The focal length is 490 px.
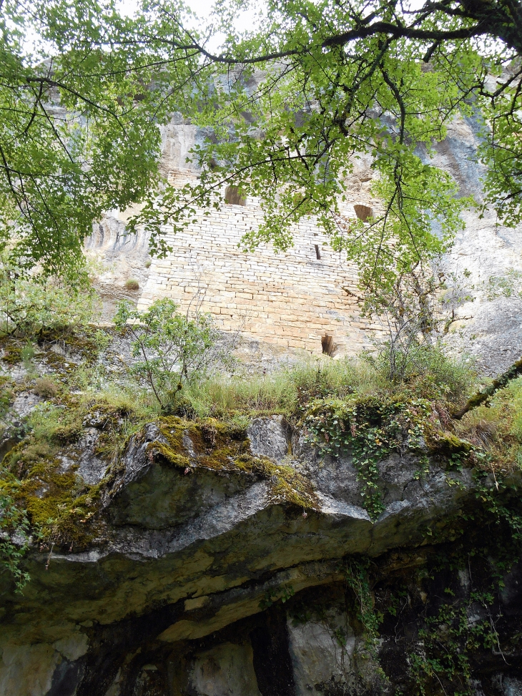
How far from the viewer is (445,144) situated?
480 inches

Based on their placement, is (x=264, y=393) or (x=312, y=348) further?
(x=312, y=348)

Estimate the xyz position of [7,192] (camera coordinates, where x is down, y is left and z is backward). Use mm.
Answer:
(-1524, 2489, -4820)

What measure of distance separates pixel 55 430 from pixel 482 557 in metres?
4.39

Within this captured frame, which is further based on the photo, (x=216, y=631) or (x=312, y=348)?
(x=312, y=348)

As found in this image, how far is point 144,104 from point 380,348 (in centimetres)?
417

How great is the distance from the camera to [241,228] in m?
10.5

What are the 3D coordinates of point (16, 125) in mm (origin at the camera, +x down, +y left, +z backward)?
(-2166, 2385, -4781)

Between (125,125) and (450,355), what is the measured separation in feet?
16.4

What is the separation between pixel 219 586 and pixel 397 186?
407 cm

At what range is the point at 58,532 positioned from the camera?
3828 mm

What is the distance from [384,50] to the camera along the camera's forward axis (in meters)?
4.12

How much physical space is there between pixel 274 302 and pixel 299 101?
4312 mm

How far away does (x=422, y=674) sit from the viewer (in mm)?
4520

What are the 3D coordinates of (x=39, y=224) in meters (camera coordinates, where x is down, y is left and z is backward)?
(-1.24, 2.22, -4.92)

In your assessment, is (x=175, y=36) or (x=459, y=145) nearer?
(x=175, y=36)

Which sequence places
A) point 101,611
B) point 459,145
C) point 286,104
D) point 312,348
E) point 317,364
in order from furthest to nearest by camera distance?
1. point 459,145
2. point 312,348
3. point 317,364
4. point 286,104
5. point 101,611

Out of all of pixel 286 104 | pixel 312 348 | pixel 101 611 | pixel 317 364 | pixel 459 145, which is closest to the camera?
pixel 101 611

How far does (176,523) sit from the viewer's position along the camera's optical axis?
414 centimetres

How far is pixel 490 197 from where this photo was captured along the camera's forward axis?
16.5 feet

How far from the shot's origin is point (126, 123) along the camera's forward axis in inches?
200

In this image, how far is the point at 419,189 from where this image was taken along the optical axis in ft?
17.1

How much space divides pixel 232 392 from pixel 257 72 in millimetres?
11043
